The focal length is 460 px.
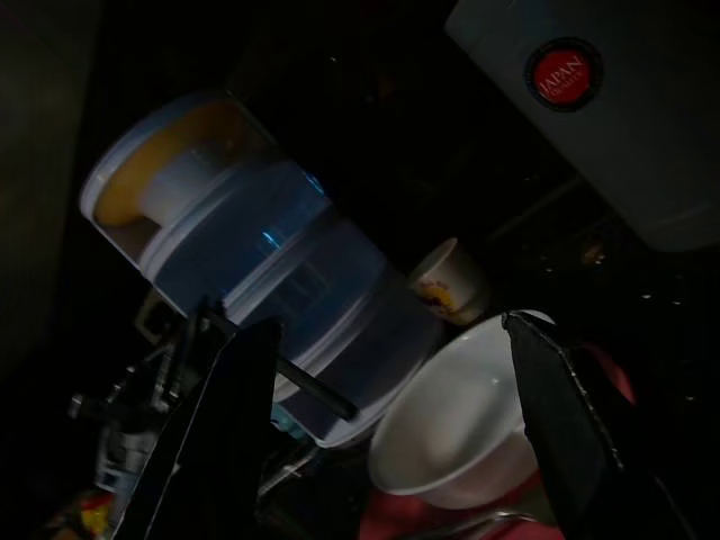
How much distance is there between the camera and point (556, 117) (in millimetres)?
311

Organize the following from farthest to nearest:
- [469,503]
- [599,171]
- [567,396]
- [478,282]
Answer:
[478,282] > [599,171] > [469,503] > [567,396]

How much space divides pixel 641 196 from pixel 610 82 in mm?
86

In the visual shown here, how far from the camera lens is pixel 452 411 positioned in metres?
0.354

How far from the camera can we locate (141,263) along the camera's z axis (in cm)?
51.3

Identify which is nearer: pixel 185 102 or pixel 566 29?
pixel 566 29

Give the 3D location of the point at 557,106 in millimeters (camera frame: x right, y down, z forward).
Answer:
(134, -104, 303)

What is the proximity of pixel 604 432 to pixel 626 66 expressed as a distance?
0.918 ft

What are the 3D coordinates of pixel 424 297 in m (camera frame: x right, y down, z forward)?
(0.077, 0.044, 0.534)

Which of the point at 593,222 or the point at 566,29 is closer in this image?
the point at 566,29

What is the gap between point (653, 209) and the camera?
0.316 meters

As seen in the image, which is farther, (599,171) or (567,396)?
(599,171)

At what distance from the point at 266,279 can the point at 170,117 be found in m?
0.202

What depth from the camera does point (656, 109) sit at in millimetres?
278

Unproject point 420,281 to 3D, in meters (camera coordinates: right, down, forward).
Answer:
(0.071, 0.025, 0.524)

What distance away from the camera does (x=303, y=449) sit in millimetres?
635

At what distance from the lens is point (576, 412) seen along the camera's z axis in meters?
0.074

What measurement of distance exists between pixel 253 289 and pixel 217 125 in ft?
0.627

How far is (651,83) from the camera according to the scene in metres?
0.273

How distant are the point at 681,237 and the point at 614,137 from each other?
8.9 centimetres

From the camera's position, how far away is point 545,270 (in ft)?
1.565

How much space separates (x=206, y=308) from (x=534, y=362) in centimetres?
23.6

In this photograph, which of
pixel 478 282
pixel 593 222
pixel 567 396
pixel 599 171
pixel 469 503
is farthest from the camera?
pixel 478 282
